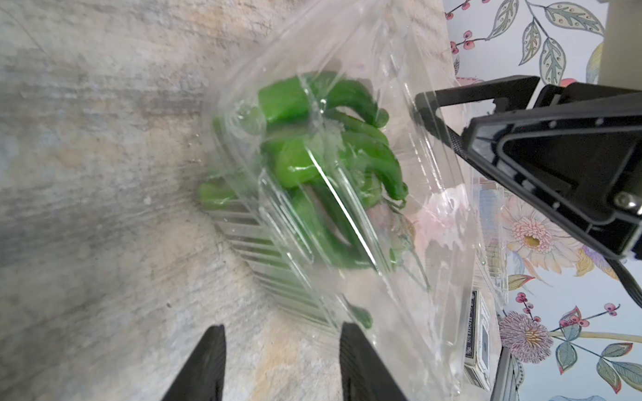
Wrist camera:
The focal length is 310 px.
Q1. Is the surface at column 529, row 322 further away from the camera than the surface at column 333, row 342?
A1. Yes

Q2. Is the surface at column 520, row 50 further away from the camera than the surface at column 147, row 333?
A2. Yes

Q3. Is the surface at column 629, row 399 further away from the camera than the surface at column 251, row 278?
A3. Yes

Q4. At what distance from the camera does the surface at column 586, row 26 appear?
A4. About 0.523 meters

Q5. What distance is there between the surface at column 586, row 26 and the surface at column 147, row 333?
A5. About 0.704 meters

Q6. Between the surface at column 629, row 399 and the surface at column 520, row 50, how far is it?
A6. About 0.576 meters

